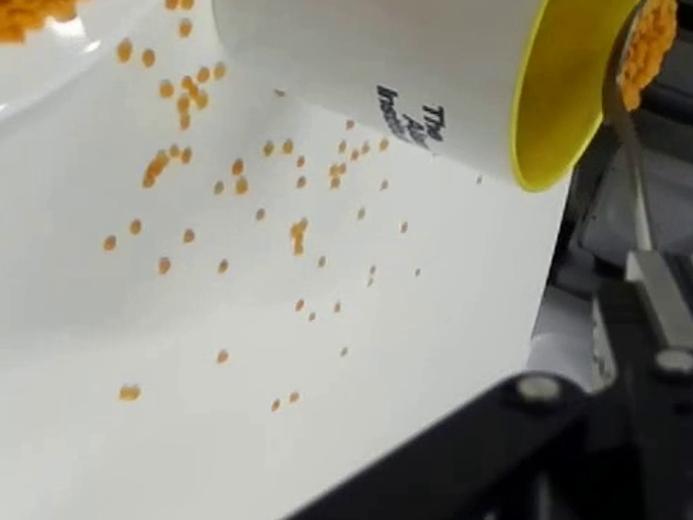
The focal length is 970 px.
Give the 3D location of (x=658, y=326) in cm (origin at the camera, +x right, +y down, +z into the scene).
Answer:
(4.5, 1.0, 13.6)

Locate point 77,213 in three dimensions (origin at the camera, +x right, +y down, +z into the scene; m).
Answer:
(-0.067, -0.012, 0.258)

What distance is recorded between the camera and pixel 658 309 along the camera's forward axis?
14.1 centimetres

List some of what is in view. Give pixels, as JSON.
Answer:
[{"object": "thin metal spoon", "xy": [636, 176]}]

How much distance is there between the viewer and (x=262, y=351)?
0.365 meters

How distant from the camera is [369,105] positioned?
0.843 feet

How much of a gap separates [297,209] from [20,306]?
4.55 inches

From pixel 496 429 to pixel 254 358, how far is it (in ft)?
0.835

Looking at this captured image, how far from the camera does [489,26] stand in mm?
222

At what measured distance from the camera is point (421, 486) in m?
0.105

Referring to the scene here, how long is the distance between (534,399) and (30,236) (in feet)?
0.539

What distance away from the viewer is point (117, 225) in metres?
0.273

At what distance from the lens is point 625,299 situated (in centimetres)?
15.3

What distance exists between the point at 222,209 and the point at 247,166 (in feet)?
0.052

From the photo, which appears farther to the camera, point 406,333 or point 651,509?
point 406,333

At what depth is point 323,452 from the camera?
0.449m

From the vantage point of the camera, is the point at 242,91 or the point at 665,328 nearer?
the point at 665,328

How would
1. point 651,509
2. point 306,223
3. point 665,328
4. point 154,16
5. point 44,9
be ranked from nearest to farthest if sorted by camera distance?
1. point 651,509
2. point 665,328
3. point 44,9
4. point 154,16
5. point 306,223
